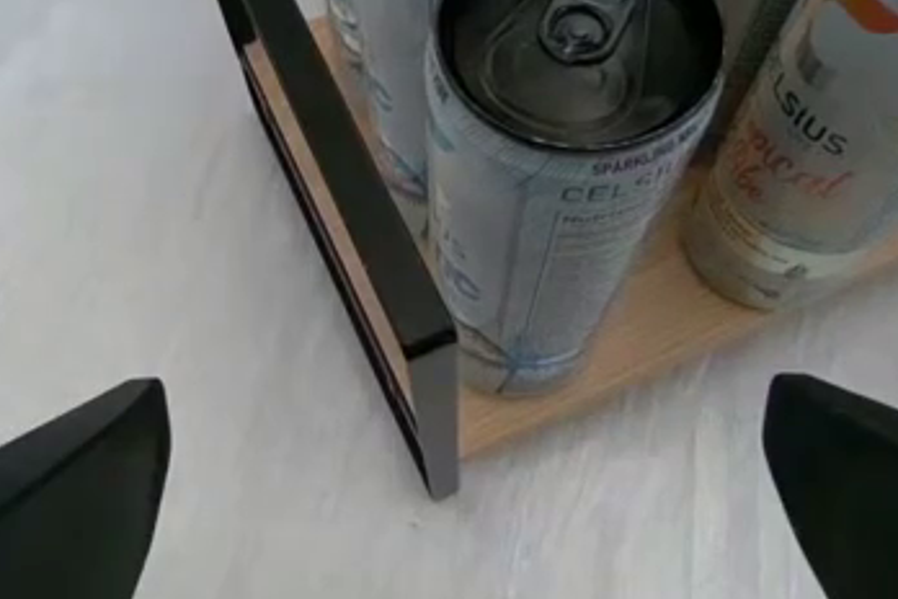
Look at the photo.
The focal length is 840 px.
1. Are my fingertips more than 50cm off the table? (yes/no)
no
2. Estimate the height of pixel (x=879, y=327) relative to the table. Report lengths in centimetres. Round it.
0cm
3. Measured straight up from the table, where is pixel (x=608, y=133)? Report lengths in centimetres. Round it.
20cm
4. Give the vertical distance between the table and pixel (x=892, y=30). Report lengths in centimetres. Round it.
18cm
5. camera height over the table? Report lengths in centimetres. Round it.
33cm
